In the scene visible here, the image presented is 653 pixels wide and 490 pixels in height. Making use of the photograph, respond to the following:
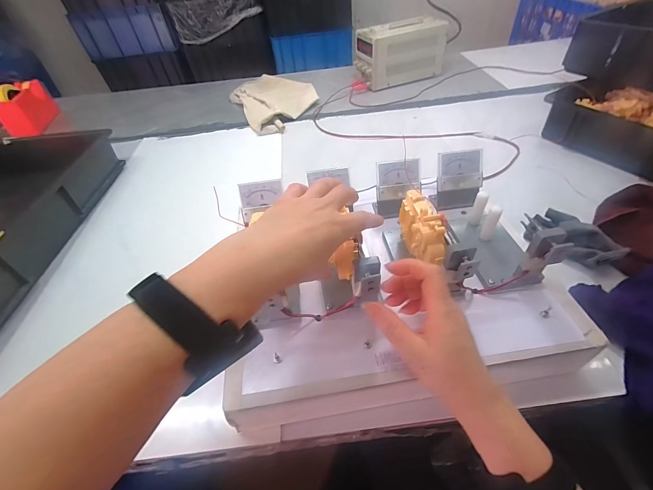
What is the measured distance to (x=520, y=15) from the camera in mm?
1633

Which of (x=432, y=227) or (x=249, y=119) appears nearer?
(x=432, y=227)

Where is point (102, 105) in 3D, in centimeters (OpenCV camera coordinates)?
(-72.5, -45.1, 99.2)

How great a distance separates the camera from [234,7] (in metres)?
1.680

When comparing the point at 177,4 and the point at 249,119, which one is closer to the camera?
the point at 249,119

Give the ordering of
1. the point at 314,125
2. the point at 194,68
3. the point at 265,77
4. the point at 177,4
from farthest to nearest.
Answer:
the point at 194,68, the point at 177,4, the point at 265,77, the point at 314,125

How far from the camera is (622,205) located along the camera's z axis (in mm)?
530

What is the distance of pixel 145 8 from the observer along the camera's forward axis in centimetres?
162.6

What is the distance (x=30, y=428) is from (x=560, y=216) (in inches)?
25.13

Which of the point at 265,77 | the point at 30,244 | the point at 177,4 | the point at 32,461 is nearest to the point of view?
the point at 32,461

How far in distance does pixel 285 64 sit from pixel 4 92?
1.403 meters

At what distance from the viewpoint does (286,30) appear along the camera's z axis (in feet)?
5.948

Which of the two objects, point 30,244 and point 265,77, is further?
point 265,77

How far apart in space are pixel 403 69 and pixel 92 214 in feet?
3.060

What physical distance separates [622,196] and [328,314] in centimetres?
56.4

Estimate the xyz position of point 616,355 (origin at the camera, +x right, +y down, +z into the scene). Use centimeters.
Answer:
(35.6, 13.5, 37.7)

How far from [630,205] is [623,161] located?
0.478 ft

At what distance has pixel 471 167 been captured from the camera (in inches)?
17.76

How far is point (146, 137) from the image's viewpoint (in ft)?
2.806

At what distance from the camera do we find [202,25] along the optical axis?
1.693 m

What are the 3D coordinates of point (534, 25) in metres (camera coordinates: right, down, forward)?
(1.044, -1.100, 1.546)

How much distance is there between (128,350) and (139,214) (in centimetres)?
55.3

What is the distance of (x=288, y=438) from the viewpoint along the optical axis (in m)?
0.340
